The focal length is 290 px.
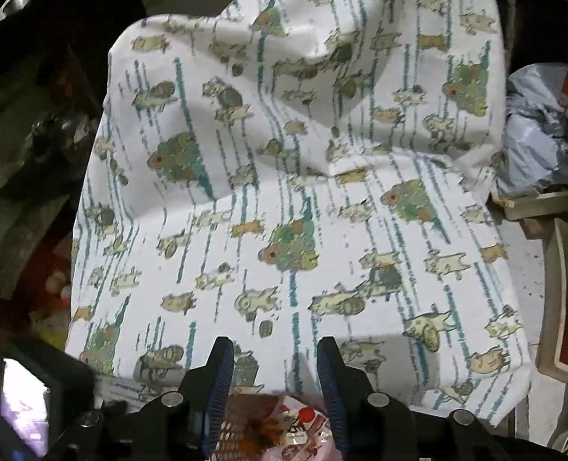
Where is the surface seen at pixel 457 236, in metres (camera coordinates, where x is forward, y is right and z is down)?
(0.285, 0.196, 0.000)

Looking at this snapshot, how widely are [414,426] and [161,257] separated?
1.139ft

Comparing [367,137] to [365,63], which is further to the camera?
[367,137]

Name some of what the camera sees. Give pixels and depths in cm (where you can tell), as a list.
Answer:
- grey plastic bag (554, 141)
- printed cloth (300, 236): 32.6 cm
- lit screen (25, 405)

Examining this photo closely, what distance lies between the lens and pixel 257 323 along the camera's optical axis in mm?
261

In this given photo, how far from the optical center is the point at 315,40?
265 millimetres

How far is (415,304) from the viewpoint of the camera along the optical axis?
0.800 feet

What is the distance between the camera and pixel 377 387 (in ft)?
0.66

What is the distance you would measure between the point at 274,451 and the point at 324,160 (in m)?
0.48

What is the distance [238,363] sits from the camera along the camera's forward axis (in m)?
0.24

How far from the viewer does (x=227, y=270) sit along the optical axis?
311 mm

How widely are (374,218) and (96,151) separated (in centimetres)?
37.8

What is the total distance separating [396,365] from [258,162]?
0.953 ft

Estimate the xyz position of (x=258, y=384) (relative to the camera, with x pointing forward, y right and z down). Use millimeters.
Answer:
(220, -21, 130)

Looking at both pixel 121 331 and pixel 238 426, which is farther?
pixel 238 426

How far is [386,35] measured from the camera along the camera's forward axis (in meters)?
0.28

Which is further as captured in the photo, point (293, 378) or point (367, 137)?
point (367, 137)

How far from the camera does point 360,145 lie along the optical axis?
393 millimetres
